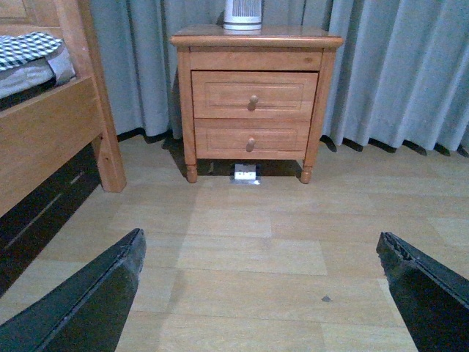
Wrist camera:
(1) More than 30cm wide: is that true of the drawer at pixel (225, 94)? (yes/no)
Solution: No
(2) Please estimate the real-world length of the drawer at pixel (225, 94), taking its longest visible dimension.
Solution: 36.1cm
